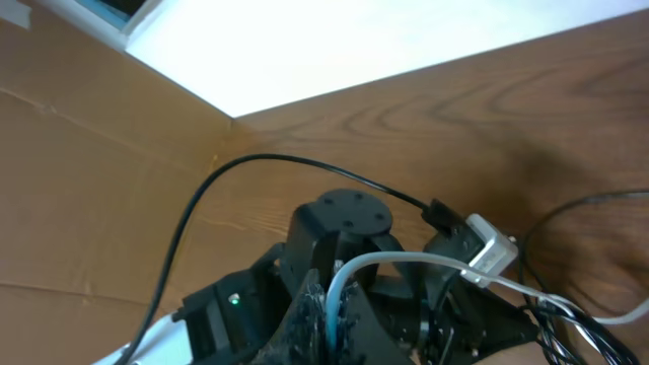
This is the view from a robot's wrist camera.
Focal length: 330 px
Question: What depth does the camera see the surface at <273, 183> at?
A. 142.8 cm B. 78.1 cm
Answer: B.

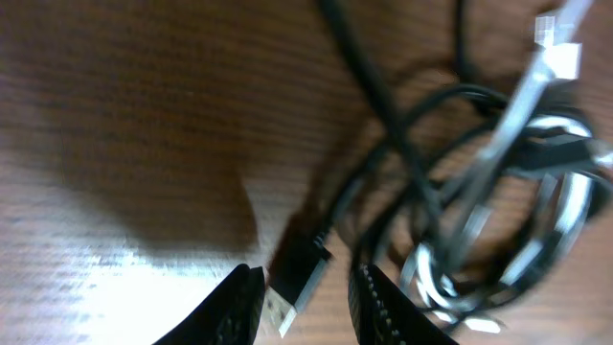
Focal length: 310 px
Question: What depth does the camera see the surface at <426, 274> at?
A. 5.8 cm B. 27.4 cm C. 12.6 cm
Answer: C.

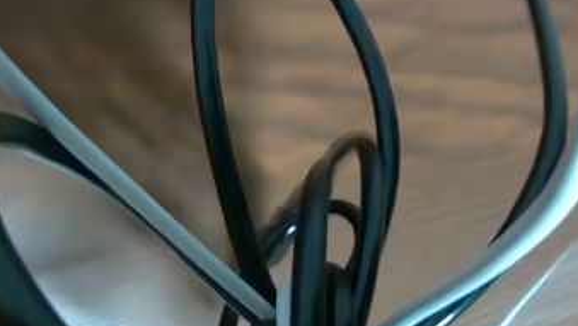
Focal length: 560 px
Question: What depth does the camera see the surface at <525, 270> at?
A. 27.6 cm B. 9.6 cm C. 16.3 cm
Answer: A.

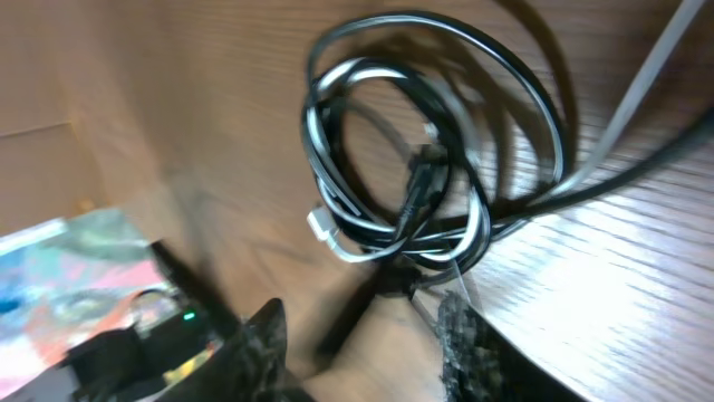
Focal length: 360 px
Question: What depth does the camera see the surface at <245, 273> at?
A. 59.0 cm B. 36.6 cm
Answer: B.

